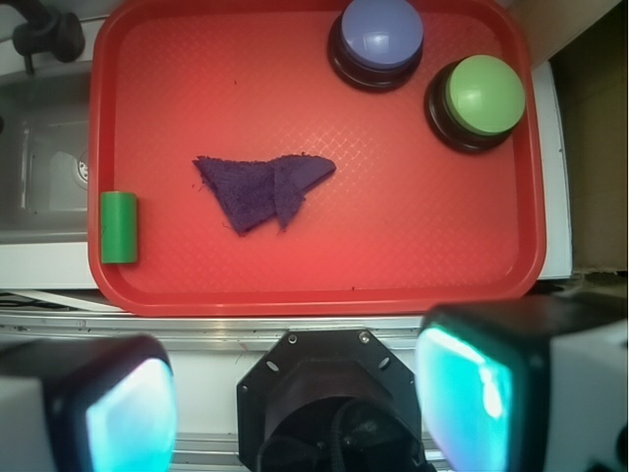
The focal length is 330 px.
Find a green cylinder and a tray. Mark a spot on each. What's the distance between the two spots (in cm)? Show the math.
Green cylinder: at (119, 227), depth ≈ 26.5 cm
Tray: at (314, 284), depth ≈ 28.7 cm
Difference in the image plane ≈ 17.1 cm
Depth difference = 28.7 - 26.5 = 2.2 cm
Total distance = √(difference in the image plane² + depth difference²) = √(17.1² + 2.2²) = 17.2 cm
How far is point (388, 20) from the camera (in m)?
0.263
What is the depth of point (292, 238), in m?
0.288
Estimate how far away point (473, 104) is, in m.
0.262
